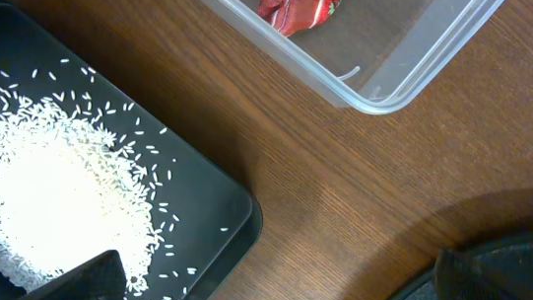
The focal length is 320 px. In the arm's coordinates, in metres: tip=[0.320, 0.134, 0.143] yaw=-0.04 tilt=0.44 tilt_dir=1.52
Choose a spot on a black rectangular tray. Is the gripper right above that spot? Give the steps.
Black rectangular tray: pixel (10, 46)
Spot straight below the gripper: (280, 193)
Gap right in the picture ≈ -0.202 m
Gap up in the picture ≈ 0.109 m
Picture right, in the arm's axes = (cos(yaw), sin(yaw)) = (cos(-0.04), sin(-0.04)) = (0.999, -0.040)
Picture up, in the arm's axes = (-sin(yaw), cos(yaw)) = (0.040, 0.999)
Move = gap right × picture right + gap up × picture up = -0.202 × (0.999, -0.040) + 0.109 × (0.040, 0.999) = (-0.197, 0.117) m
Goal = tip + move = (0.320, 0.134) + (-0.197, 0.117) = (0.123, 0.251) m
Length of the move = √((-0.197)² + 0.117²) = 0.229 m
Lined up (within 0.02 m)? 0.229 ≥ 0.02, so no
